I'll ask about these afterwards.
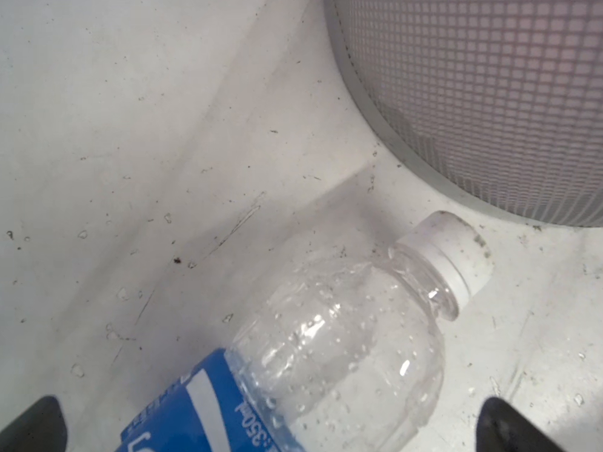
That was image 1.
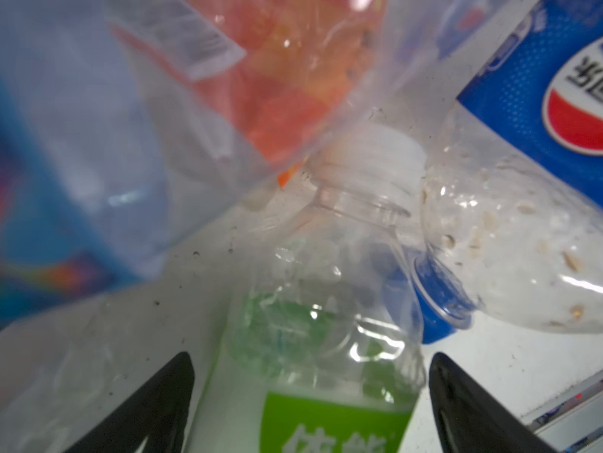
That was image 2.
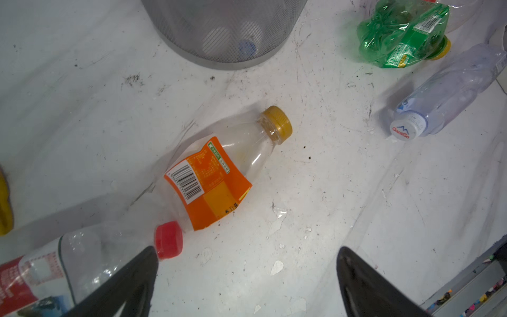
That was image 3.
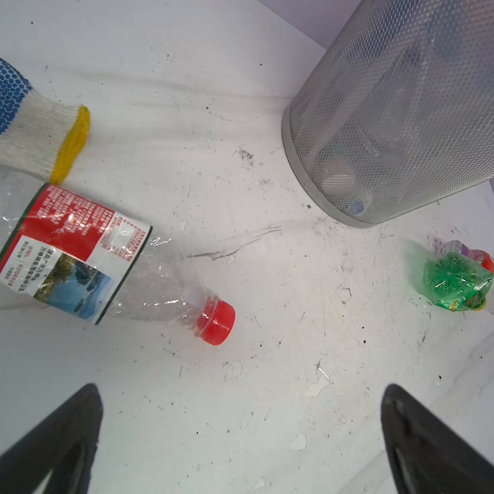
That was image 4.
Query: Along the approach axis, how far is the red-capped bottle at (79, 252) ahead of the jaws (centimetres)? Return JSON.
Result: {"answer_cm": 8.9}
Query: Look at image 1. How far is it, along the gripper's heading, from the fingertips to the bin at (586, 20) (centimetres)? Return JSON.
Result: {"answer_cm": 2.2}
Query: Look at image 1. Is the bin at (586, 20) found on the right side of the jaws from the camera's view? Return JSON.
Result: {"answer": true}
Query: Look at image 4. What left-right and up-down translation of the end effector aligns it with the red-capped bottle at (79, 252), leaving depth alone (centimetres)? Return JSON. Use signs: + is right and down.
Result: {"right_cm": -9.9, "down_cm": -0.6}
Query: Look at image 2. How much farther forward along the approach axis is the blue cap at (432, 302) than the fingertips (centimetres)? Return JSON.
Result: {"answer_cm": 0.7}
